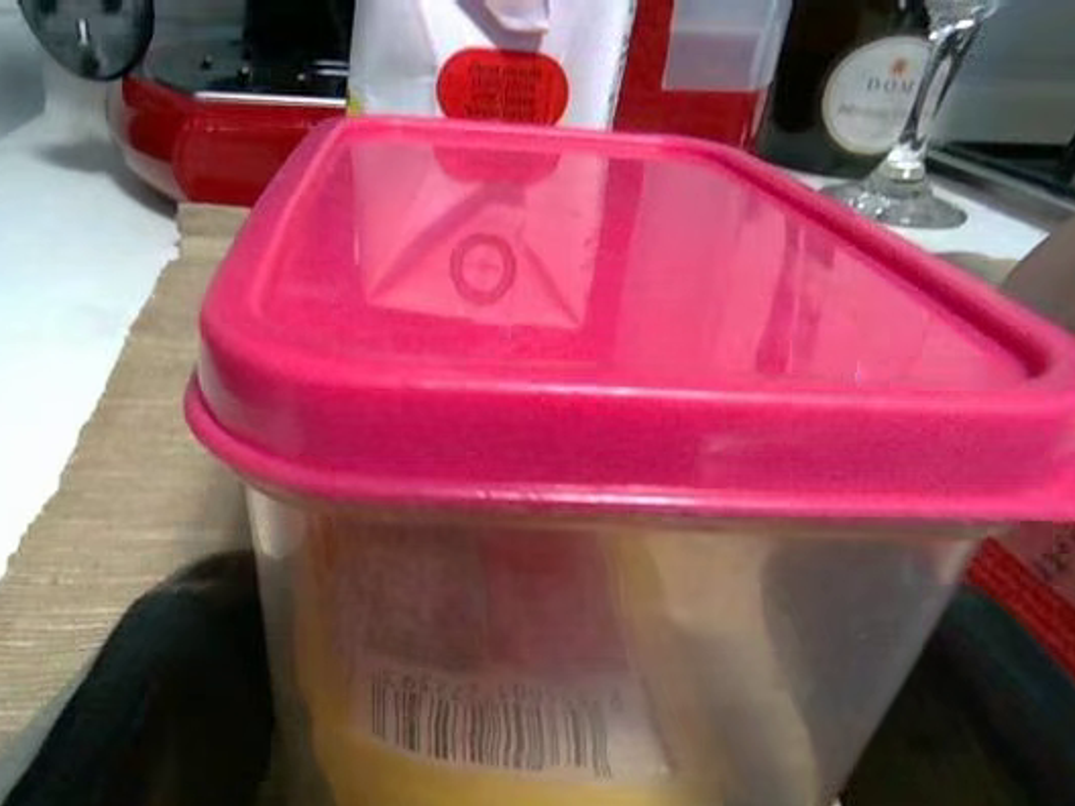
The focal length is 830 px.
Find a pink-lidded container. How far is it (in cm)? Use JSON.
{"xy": [626, 448], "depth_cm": 5.2}
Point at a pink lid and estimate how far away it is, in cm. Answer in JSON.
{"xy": [532, 375], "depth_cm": 5.1}
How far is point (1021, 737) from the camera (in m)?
0.062
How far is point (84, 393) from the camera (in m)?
0.188
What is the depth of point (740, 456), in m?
0.052
